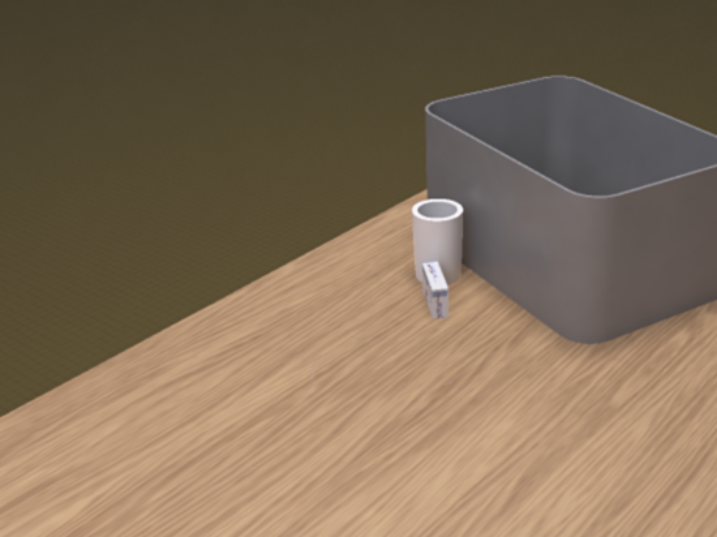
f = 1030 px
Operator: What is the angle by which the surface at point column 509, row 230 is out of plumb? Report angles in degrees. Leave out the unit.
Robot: 0
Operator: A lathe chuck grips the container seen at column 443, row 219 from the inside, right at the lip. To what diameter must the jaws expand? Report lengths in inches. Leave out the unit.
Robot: 1.5
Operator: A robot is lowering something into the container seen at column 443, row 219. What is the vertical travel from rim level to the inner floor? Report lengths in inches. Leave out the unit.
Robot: 2.6
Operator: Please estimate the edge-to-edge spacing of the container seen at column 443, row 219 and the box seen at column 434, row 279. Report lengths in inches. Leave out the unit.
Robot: 0.2
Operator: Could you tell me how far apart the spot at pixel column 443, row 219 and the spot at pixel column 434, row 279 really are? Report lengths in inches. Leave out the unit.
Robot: 2.3
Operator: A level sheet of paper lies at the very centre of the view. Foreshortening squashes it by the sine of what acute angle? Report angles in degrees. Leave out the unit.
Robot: 28
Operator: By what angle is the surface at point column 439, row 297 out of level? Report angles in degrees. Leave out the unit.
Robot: 89
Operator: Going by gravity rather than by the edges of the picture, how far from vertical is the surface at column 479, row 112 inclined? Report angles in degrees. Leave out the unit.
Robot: 0
